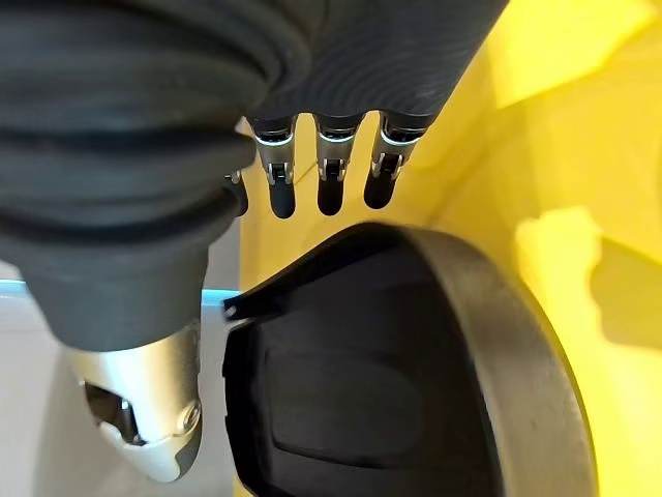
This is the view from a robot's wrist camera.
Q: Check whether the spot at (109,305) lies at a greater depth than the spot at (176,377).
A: no
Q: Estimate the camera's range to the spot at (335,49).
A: 6.8 cm
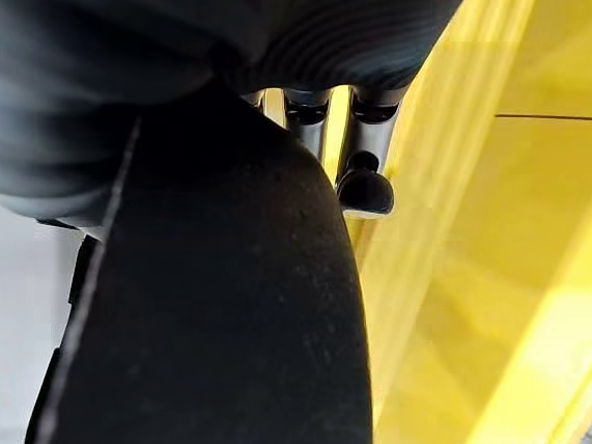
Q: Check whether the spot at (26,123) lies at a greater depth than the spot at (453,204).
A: no
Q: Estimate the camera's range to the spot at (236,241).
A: 5.6 cm
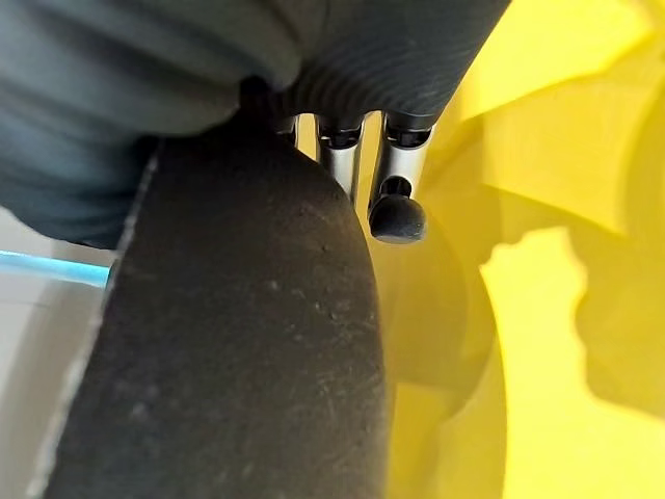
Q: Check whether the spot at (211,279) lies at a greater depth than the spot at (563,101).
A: no
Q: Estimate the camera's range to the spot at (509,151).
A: 16.1 cm
